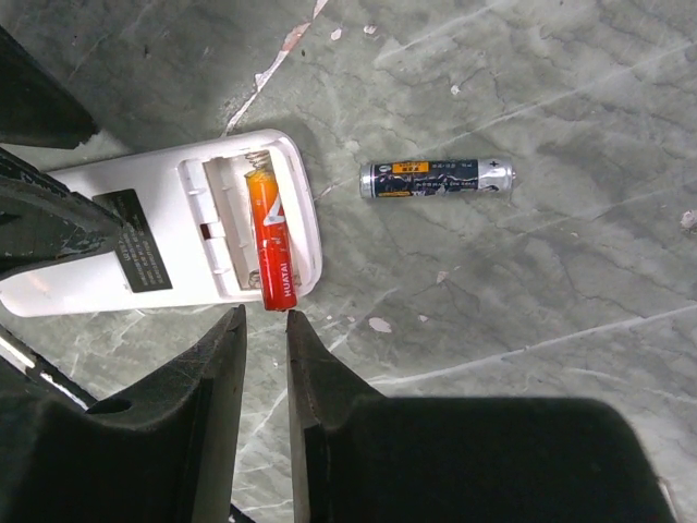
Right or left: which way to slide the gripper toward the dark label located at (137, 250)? The dark label located at (137, 250)? left.
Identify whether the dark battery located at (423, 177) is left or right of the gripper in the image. The answer is right.
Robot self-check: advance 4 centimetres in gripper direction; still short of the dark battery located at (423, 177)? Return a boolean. false
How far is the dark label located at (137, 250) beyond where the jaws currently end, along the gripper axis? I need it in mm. 23 millimetres ahead.
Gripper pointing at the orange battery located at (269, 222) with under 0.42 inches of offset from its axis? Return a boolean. false
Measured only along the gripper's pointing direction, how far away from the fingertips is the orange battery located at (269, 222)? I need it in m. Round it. Close to 0.02 metres.
